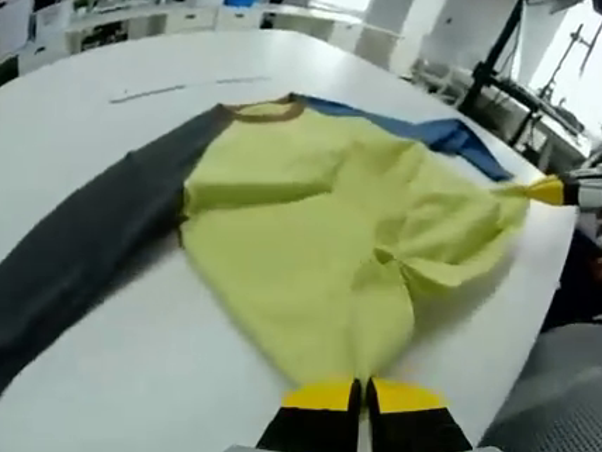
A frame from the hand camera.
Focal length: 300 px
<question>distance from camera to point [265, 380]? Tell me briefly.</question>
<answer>From where the picture was taken, point [265, 380] is about 15.1 centimeters away.</answer>
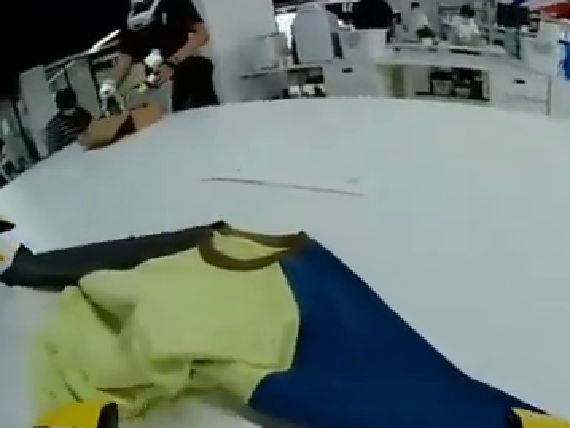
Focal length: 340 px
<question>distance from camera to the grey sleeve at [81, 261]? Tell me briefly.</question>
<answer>From where the picture was taken, the grey sleeve at [81, 261] is about 42.7 centimeters away.</answer>
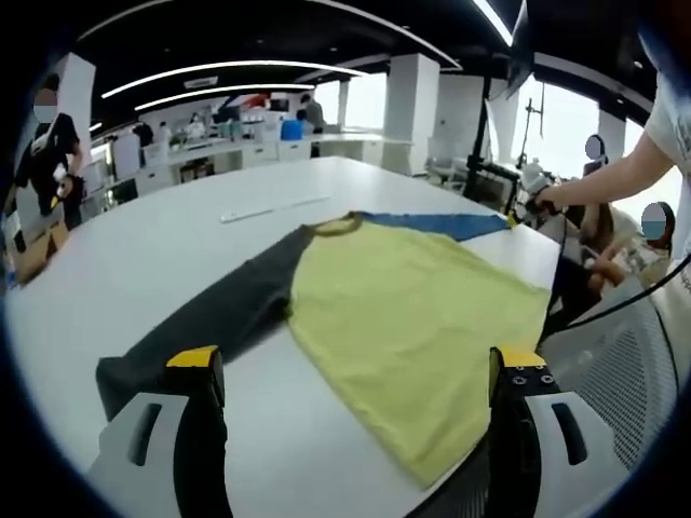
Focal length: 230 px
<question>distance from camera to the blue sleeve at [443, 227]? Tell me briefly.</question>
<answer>From where the picture was taken, the blue sleeve at [443, 227] is about 49.4 centimeters away.</answer>
